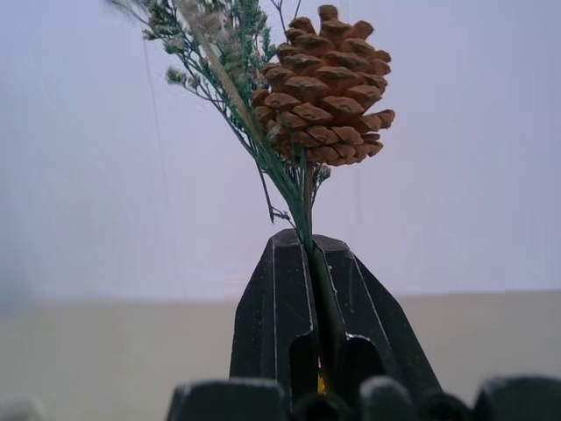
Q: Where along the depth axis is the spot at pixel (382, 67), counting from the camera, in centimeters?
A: 9.1 centimeters
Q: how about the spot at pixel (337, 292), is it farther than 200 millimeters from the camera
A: No
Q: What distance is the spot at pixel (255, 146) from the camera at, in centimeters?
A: 10.2 centimeters
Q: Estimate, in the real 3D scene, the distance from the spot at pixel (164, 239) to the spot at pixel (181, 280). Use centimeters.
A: 9.8 centimeters
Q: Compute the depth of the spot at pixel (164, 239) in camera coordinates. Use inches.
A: 29.1 inches
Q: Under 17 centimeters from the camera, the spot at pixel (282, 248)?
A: Yes
